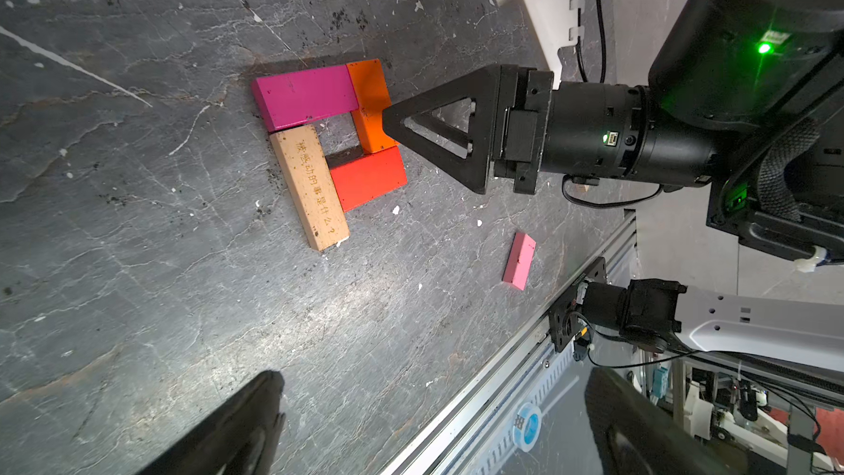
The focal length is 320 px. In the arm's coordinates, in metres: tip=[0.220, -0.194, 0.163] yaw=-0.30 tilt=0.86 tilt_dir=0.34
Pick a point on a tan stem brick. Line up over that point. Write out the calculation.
Tan stem brick: pixel (311, 186)
Going straight down, the gripper lands at: (278, 296)
Gap right in the image ≈ 0.015 m
Gap up in the image ≈ 0.066 m
Image right, in the arm's axes = (cos(yaw), sin(yaw)) = (cos(-0.30), sin(-0.30)) = (0.955, -0.296)
Image up, in the arm's axes = (-sin(yaw), cos(yaw)) = (0.296, 0.955)
Move = gap right × image right + gap up × image up = 0.015 × (0.955, -0.296) + 0.066 × (0.296, 0.955) = (0.034, 0.059) m
Target = tip + move = (0.220, -0.194) + (0.034, 0.059) = (0.254, -0.135) m
Distance to move = √(0.034² + 0.059²) = 0.068 m
Lined up to begin with (within 0.02 m)? 0.068 ≥ 0.02, so no
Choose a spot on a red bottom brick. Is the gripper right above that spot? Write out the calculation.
Red bottom brick: pixel (370, 177)
Going straight down, the gripper lands at: (278, 296)
Gap right in the image ≈ 0.058 m
Gap up in the image ≈ 0.076 m
Image right, in the arm's axes = (cos(yaw), sin(yaw)) = (cos(-0.30), sin(-0.30)) = (0.955, -0.296)
Image up, in the arm's axes = (-sin(yaw), cos(yaw)) = (0.296, 0.955)
Move = gap right × image right + gap up × image up = 0.058 × (0.955, -0.296) + 0.076 × (0.296, 0.955) = (0.078, 0.055) m
Target = tip + move = (0.220, -0.194) + (0.078, 0.055) = (0.298, -0.139) m
Distance to move = √(0.078² + 0.055²) = 0.095 m
Lined up (within 0.02 m)? 0.095 ≥ 0.02, so no
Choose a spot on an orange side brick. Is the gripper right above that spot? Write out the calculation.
Orange side brick: pixel (372, 104)
Going straight down, the gripper lands at: (278, 296)
Gap right in the image ≈ 0.060 m
Gap up in the image ≈ 0.125 m
Image right, in the arm's axes = (cos(yaw), sin(yaw)) = (cos(-0.30), sin(-0.30)) = (0.955, -0.296)
Image up, in the arm's axes = (-sin(yaw), cos(yaw)) = (0.296, 0.955)
Move = gap right × image right + gap up × image up = 0.060 × (0.955, -0.296) + 0.125 × (0.296, 0.955) = (0.094, 0.102) m
Target = tip + move = (0.220, -0.194) + (0.094, 0.102) = (0.314, -0.092) m
Distance to move = √(0.094² + 0.102²) = 0.139 m
Lined up (within 0.02 m)? 0.139 ≥ 0.02, so no
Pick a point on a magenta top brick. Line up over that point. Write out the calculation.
Magenta top brick: pixel (306, 97)
Going straight down, the gripper lands at: (278, 296)
Gap right in the image ≈ 0.011 m
Gap up in the image ≈ 0.119 m
Image right, in the arm's axes = (cos(yaw), sin(yaw)) = (cos(-0.30), sin(-0.30)) = (0.955, -0.296)
Image up, in the arm's axes = (-sin(yaw), cos(yaw)) = (0.296, 0.955)
Move = gap right × image right + gap up × image up = 0.011 × (0.955, -0.296) + 0.119 × (0.296, 0.955) = (0.046, 0.110) m
Target = tip + move = (0.220, -0.194) + (0.046, 0.110) = (0.266, -0.084) m
Distance to move = √(0.046² + 0.110²) = 0.119 m
Lined up to begin with (within 0.02 m)? 0.119 ≥ 0.02, so no
